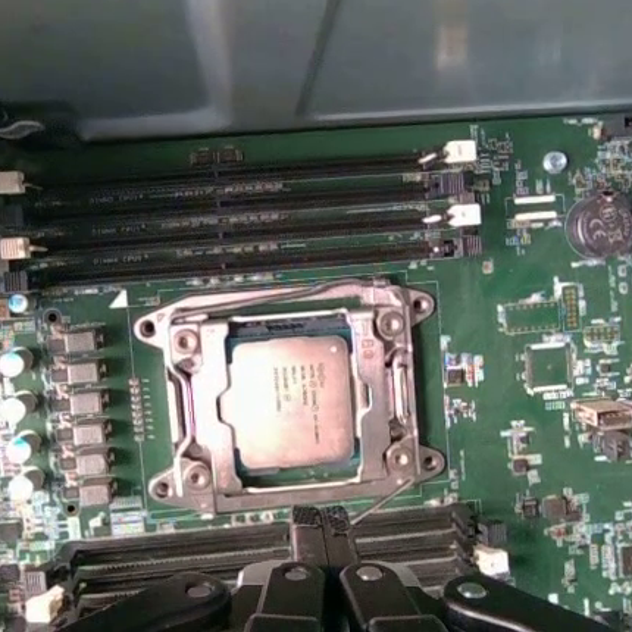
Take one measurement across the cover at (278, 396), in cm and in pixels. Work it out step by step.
Physical span ≈ 8.3 cm
Edges: (170, 408), (414, 383)
Span in the image = √((414 - 170)² + (408 - 383)²) = 245 px
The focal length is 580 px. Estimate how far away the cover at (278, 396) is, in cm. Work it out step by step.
Distance = focal length × physical span / span in the image = 580 × 8.3 / 245 = 19.6 cm
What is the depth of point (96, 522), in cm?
19.9
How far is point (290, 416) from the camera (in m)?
0.194
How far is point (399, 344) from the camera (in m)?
0.199
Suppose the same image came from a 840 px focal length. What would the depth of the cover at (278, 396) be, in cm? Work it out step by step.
Distance = focal length × physical span / span in the image = 840 × 8.3 / 245 = 28.5 cm
